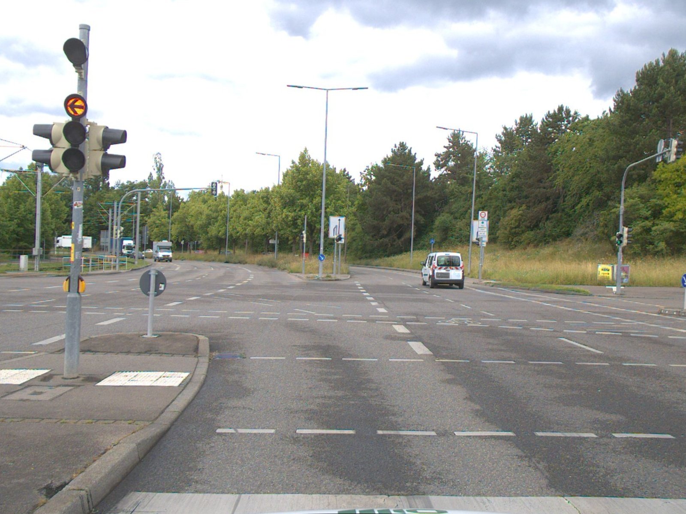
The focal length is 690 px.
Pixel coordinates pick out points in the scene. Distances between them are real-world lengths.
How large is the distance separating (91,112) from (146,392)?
3015 millimetres

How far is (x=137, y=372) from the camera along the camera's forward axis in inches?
333

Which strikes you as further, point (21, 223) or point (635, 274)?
point (21, 223)

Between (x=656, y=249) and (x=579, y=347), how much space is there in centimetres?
4037

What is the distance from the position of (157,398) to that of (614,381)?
547cm

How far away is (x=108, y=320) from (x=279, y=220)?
5100 cm

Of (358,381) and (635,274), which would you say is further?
(635,274)

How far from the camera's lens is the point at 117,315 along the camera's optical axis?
16293 mm

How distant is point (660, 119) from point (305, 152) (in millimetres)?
29815

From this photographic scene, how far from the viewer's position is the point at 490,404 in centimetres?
725

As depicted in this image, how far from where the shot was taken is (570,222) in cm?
6764

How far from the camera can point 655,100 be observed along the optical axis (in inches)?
2059

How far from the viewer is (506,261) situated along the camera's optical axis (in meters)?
57.6

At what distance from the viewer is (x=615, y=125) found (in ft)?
184

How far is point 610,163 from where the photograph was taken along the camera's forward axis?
53.7 metres

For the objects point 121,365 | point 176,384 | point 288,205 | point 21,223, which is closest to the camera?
point 176,384

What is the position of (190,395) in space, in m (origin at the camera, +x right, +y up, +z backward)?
(-1.60, -1.39, -7.27)

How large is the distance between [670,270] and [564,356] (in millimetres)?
31011

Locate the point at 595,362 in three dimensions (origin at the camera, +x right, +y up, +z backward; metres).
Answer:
(3.74, -1.49, -10.20)

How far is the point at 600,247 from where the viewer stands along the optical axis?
57379 millimetres

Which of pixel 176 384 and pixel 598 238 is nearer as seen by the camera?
pixel 176 384

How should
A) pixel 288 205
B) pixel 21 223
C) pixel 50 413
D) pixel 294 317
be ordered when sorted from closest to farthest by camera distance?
pixel 50 413
pixel 294 317
pixel 288 205
pixel 21 223

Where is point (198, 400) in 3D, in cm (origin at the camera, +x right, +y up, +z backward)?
(-149, -141, -720)
